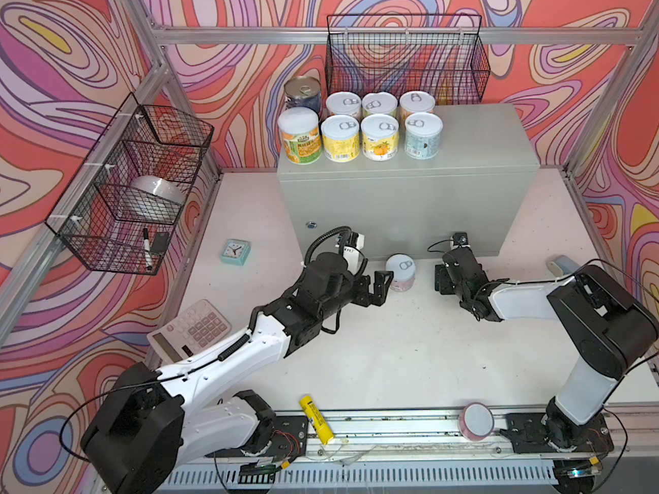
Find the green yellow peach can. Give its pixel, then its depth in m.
(302, 151), 0.728 m
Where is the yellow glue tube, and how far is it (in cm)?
(313, 412), 75.8 cm
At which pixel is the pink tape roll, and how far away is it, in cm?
(476, 422), 72.6 cm
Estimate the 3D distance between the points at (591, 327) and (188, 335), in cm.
81.7
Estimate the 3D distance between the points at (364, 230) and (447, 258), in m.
0.307
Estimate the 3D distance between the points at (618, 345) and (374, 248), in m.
0.649
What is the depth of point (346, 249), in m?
0.720
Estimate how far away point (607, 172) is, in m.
1.099
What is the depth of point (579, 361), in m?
0.553
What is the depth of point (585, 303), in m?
0.507
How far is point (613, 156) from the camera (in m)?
1.067
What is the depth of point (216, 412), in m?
0.570
